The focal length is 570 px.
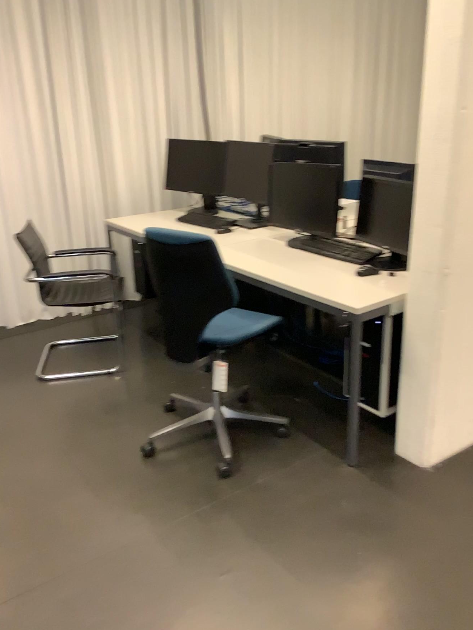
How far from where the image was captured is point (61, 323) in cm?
417

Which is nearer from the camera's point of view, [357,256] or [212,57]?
[357,256]

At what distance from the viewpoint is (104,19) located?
12.6 feet

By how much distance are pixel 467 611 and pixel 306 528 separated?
59cm

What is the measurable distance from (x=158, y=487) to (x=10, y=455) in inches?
29.9

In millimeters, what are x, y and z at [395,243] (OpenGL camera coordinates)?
(751, 341, -2696)

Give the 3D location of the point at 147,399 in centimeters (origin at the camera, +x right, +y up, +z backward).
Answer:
(-48, -45, -308)

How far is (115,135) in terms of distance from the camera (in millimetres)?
4122

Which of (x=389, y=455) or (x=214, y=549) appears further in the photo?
(x=389, y=455)

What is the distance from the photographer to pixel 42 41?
3.68m

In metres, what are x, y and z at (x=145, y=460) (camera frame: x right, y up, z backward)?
(-0.41, -0.65, -2.54)

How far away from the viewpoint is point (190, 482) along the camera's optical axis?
94.3 inches

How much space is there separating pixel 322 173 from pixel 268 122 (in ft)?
6.39

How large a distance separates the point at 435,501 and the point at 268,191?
2017 millimetres

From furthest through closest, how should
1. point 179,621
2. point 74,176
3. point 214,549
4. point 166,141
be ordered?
point 166,141
point 74,176
point 214,549
point 179,621

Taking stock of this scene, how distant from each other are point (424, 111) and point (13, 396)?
8.24 ft

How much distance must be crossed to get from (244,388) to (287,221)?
1015 mm

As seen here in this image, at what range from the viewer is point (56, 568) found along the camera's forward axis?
197cm

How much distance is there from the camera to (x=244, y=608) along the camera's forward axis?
1.79m

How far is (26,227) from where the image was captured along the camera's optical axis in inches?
126

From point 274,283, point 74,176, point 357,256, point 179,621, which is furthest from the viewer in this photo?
point 74,176

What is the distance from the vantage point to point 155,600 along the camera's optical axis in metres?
1.83

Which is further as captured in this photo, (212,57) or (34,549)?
(212,57)
